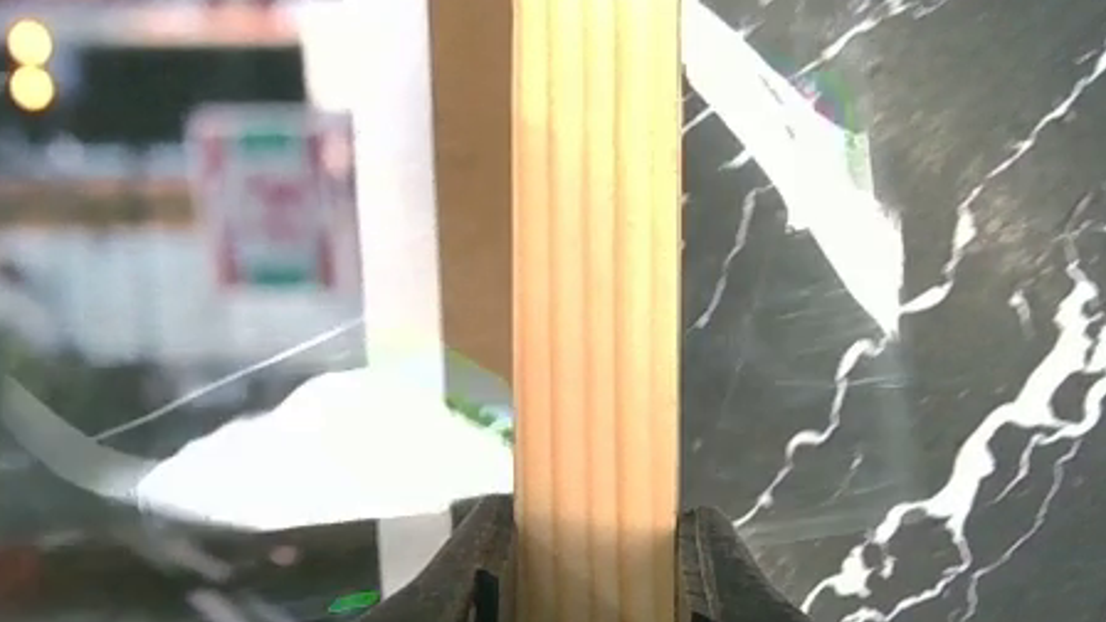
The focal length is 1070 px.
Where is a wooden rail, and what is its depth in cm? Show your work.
Location: (598, 240)
Edge pixels: (514, 387), (677, 387)
Size in the image = 677 - 514 = 163 px
Real size ≈ 2.0 cm
Distance from the camera = focal length × real size / size in the image = 1070 × 2.0 / 163 = 13.1 cm
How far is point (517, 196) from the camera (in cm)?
13.0
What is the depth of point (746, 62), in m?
0.223
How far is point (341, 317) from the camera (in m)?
0.233
